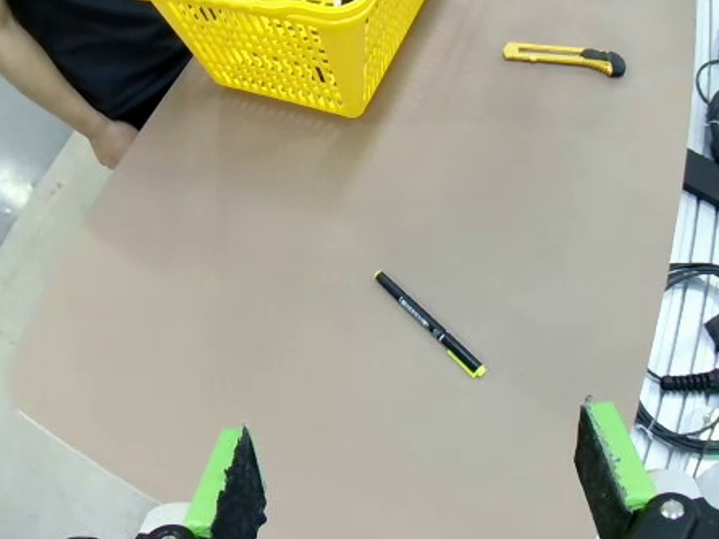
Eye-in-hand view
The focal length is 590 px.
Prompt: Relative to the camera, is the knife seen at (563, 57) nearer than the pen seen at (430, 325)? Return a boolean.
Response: False

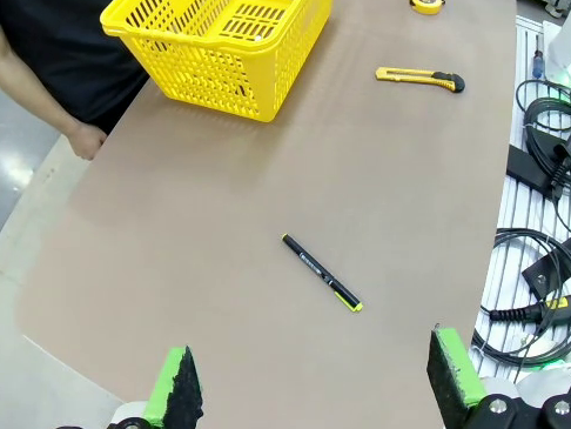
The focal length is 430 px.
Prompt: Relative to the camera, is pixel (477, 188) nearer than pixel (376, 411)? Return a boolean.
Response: False

